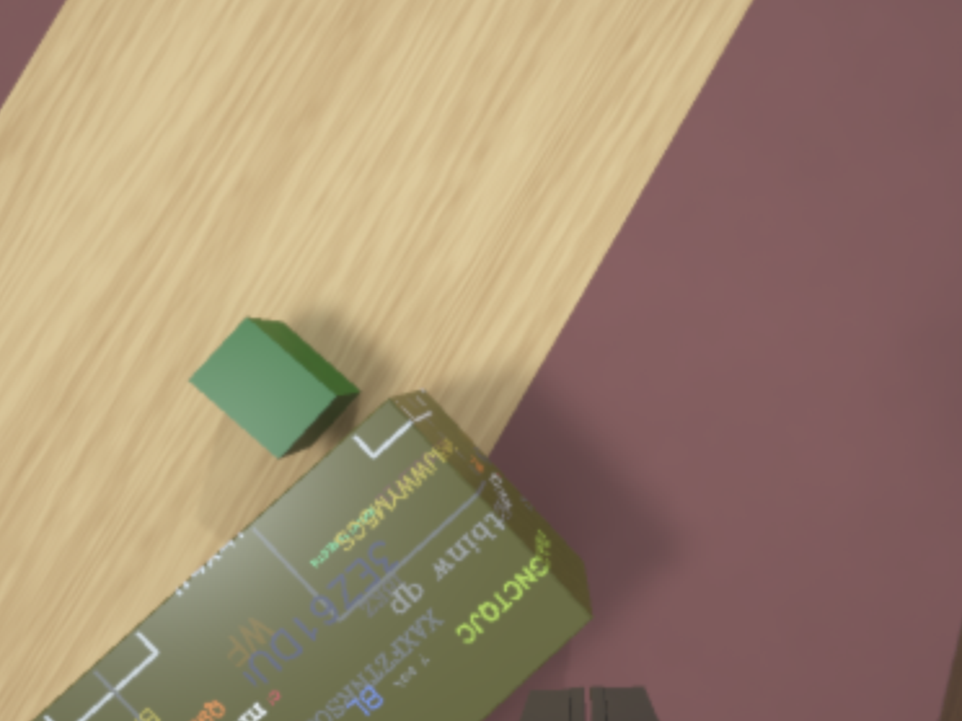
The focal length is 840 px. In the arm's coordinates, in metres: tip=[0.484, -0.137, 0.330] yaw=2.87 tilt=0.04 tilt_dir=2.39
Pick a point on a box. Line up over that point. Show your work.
Box: pixel (327, 642)
Spot straight below the gripper: (564, 481)
Gap right in the picture ≈ -0.079 m
Gap up in the picture ≈ -0.038 m
Picture right, in the arm's axes = (cos(yaw), sin(yaw)) = (cos(2.87), sin(2.87)) = (-0.963, 0.268)
Picture up, in the arm's axes = (-sin(yaw), cos(yaw)) = (-0.268, -0.963)
Move = gap right × picture right + gap up × picture up = -0.079 × (-0.963, 0.268) + (-0.038) × (-0.268, -0.963) = (0.086, 0.015) m
New position = tip + move = (0.484, -0.137) + (0.086, 0.015) = (0.570, -0.122) m
Distance to move = √(0.086² + 0.015²) = 0.087 m
Lined up before the move (within 0.02 m)? 0.087 ≥ 0.02, so no
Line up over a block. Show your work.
Block: pixel (275, 386)
Spot straight below the gripper: (564, 481)
Gap right in the picture ≈ -0.105 m
Gap up in the picture ≈ 0.045 m
Picture right, in the arm's axes = (cos(yaw), sin(yaw)) = (cos(2.87), sin(2.87)) = (-0.963, 0.268)
Picture up, in the arm's axes = (-sin(yaw), cos(yaw)) = (-0.268, -0.963)
Move = gap right × picture right + gap up × picture up = -0.105 × (-0.963, 0.268) + 0.045 × (-0.268, -0.963) = (0.089, -0.071) m
New position = tip + move = (0.484, -0.137) + (0.089, -0.071) = (0.573, -0.208) m
Distance to move = √(0.089² + (-0.071)²) = 0.114 m
Lined up before the move (within 0.02 m)? 0.114 ≥ 0.02, so no
